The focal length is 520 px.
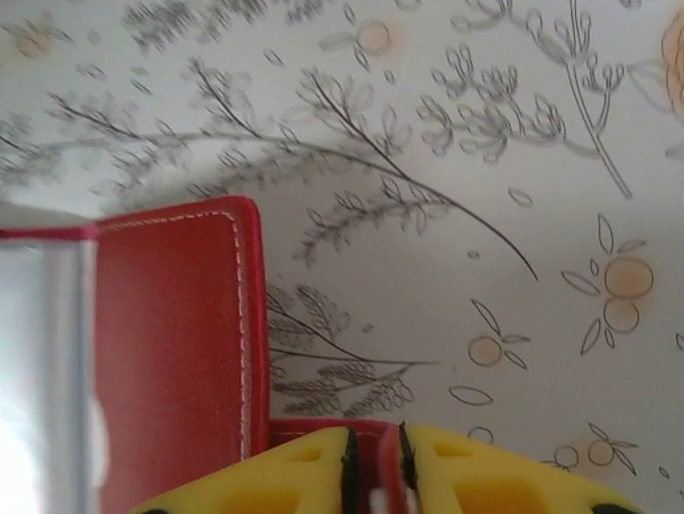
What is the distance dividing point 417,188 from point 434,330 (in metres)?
0.038

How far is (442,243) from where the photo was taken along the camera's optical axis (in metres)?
0.137

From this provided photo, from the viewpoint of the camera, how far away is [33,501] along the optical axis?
139 millimetres

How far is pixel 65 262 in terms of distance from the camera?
0.446ft

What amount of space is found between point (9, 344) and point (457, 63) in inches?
5.46

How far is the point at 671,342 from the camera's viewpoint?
131 mm

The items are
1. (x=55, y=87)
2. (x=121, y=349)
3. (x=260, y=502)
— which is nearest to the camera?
(x=260, y=502)

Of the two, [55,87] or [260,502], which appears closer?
[260,502]

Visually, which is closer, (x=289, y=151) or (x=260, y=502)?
(x=260, y=502)

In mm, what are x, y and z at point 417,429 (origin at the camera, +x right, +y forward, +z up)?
(13, 87, -29)

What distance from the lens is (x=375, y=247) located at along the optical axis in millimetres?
139

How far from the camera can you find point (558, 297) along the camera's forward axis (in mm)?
134

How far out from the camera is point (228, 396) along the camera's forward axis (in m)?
0.112

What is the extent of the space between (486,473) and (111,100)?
13.5cm

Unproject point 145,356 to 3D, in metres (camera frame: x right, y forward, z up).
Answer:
(-0.046, 0.124, -0.023)

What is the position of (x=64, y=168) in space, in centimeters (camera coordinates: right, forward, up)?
(-7.7, 14.7, 2.5)

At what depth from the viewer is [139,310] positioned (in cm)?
12.5

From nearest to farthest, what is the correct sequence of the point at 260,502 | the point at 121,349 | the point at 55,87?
the point at 260,502 < the point at 121,349 < the point at 55,87

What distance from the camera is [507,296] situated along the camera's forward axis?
0.135 meters

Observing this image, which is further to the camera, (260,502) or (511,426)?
(511,426)

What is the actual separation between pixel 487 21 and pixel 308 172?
0.064 meters

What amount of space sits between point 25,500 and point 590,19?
196mm
